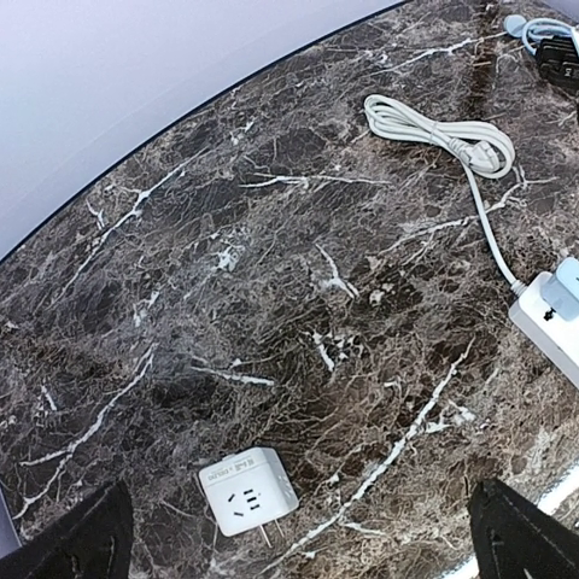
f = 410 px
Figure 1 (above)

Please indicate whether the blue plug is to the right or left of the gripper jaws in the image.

right

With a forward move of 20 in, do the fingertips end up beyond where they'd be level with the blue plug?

Yes.

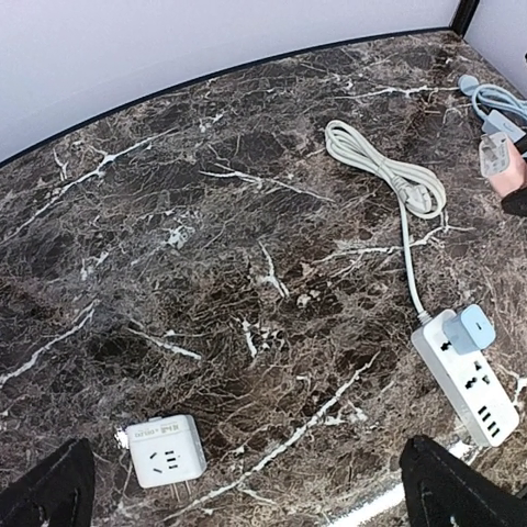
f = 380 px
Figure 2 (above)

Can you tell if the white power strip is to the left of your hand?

No.

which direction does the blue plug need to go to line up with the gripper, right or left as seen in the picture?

left

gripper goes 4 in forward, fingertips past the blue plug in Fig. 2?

No.

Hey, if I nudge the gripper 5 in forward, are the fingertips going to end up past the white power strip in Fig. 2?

No.

